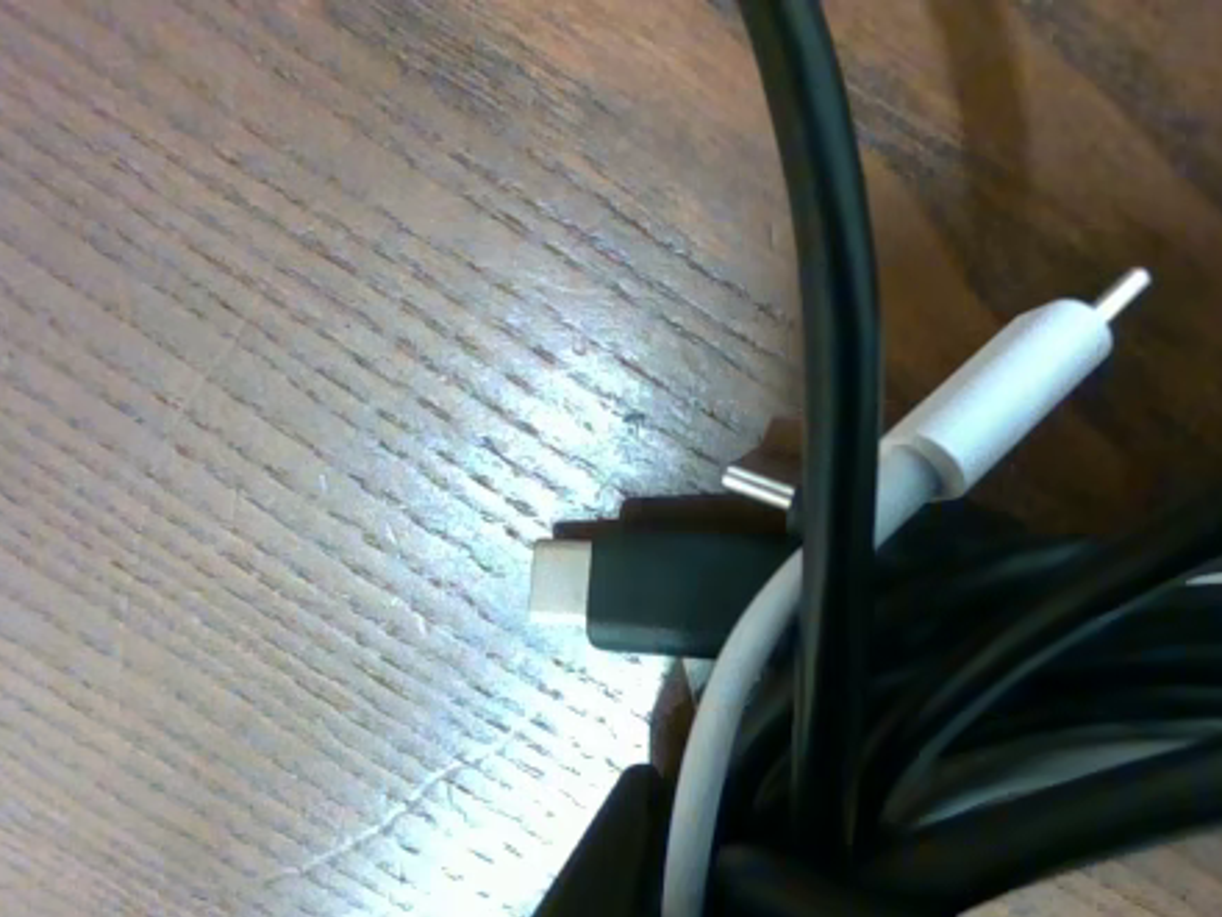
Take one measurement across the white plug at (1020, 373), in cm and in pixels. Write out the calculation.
Real size ≈ 2.3 cm
Endpoints: (927, 462), (1126, 273)
Size in pixels = √((1126 - 927)² + (462 - 273)²) = 274 px
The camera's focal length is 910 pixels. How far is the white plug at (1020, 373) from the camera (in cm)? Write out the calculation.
Depth = focal length × real size / size in pixels = 910 × 2.3 / 274 = 7.6 cm
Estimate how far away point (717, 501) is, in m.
0.09
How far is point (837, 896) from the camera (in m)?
0.06
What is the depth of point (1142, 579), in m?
0.07
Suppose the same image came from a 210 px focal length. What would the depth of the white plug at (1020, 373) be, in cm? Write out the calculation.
Depth = focal length × real size / size in pixels = 210 × 2.3 / 274 = 1.8 cm
